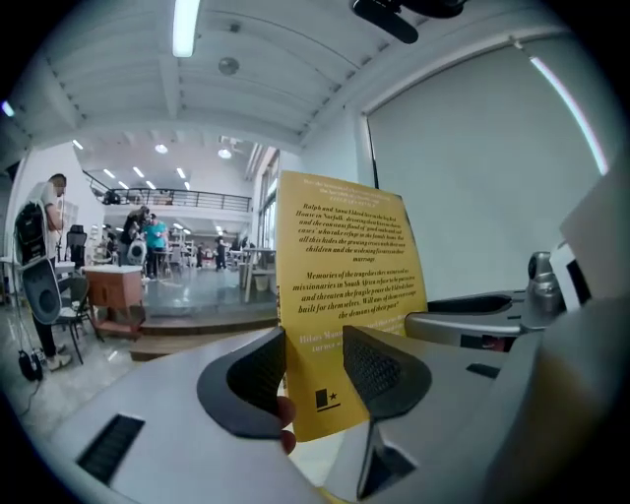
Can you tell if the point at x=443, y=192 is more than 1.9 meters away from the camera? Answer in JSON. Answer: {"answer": false}
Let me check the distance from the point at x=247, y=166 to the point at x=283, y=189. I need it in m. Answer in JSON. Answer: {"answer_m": 6.769}
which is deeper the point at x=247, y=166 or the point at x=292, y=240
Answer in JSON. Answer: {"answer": "point at x=247, y=166"}
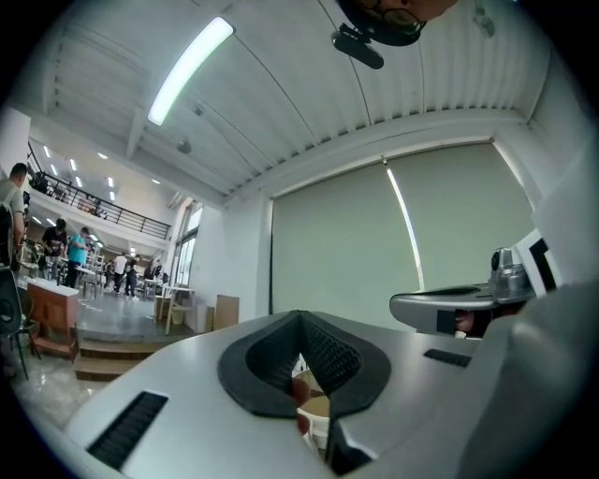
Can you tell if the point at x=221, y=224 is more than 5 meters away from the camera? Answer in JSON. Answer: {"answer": false}
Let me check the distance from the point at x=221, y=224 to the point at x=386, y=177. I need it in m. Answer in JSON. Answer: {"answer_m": 2.875}
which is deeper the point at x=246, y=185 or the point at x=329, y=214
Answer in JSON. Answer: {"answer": "point at x=246, y=185"}
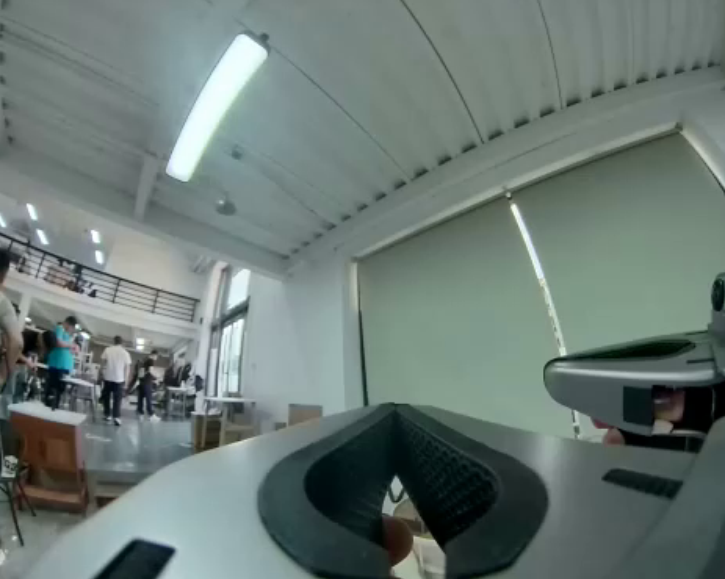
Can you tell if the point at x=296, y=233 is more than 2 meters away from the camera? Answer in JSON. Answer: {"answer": true}
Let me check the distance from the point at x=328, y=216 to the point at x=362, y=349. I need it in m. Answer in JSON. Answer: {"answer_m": 1.466}
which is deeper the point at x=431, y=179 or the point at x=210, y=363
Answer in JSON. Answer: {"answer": "point at x=210, y=363"}
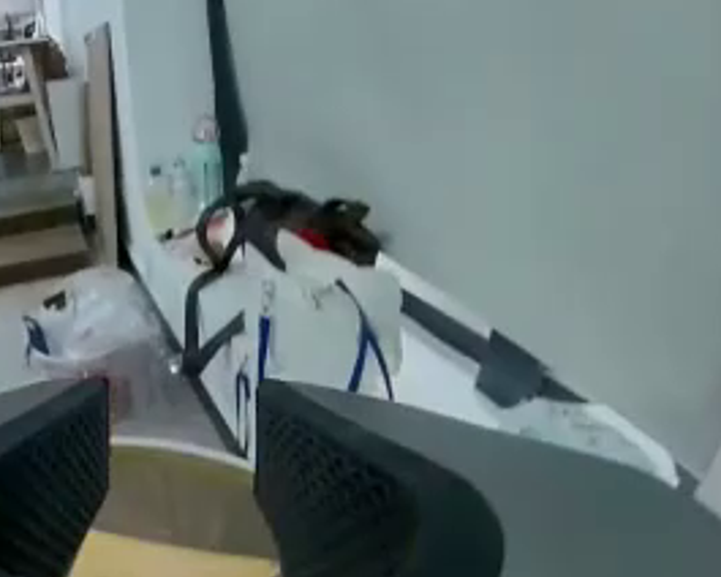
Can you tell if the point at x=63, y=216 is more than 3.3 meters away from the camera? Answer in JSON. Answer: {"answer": false}
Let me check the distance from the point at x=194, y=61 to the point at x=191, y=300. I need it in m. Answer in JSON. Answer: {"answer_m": 0.673}
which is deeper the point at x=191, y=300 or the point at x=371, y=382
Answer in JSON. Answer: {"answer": "point at x=191, y=300"}
